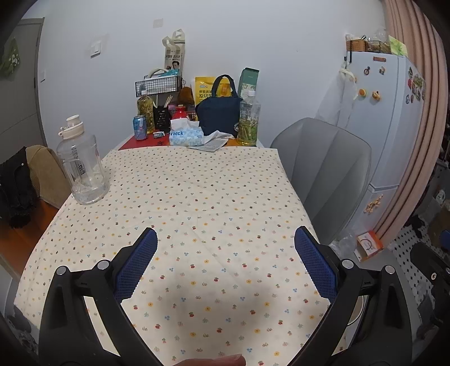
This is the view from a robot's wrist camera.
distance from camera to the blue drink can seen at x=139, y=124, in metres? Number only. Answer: 0.701
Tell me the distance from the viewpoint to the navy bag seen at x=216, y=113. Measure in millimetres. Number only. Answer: 729
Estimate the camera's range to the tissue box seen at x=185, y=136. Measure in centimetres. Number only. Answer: 65.2
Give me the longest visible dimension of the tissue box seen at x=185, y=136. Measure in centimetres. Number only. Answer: 13.5
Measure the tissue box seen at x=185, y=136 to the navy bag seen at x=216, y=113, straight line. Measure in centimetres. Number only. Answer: 18.8
